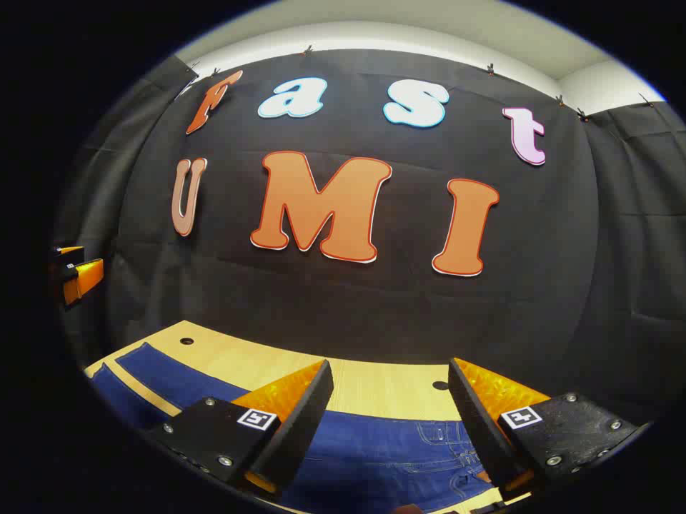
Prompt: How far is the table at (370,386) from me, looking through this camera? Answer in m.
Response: Maybe 0.524 m.

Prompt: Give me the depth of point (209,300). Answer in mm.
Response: It's about 683 mm away.

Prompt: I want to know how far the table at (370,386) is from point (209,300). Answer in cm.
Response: Best guess: 60.4 cm.

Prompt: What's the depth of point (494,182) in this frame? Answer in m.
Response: The camera is 0.514 m from point (494,182).

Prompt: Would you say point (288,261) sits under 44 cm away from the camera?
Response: No

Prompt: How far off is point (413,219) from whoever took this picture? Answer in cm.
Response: It's roughly 55.8 cm from the lens.

